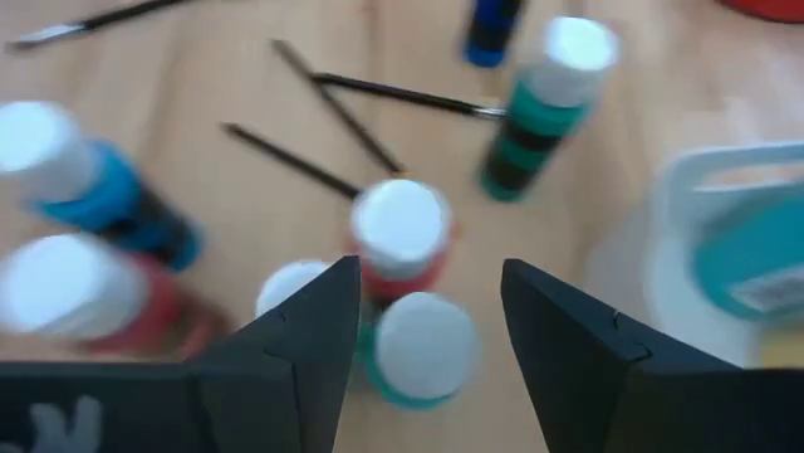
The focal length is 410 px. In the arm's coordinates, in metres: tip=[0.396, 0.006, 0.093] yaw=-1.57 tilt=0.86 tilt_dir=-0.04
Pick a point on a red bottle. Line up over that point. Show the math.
Red bottle: pixel (401, 239)
Spot straight below the gripper: (438, 298)
Offset right in the picture ~ -0.010 m
Offset up in the picture ~ 0.017 m
Picture right, in the arm's axes = (cos(yaw), sin(yaw)) = (cos(-1.57), sin(-1.57)) = (0.001, -1.000)
Picture up, in the arm's axes = (-sin(yaw), cos(yaw)) = (1.000, 0.001)
Move = offset right * picture right + offset up * picture up = -0.010 * (0.001, -1.000) + 0.017 * (1.000, 0.001) = (0.017, 0.010) m
New position = tip + move = (0.396, 0.006) + (0.017, 0.010) = (0.413, 0.016) m
Length of the move = sqrt(0.017**2 + 0.010**2) = 0.01972 m
Lined up to begin with (within 0.02 m)? 0.01972 < 0.02, so yes
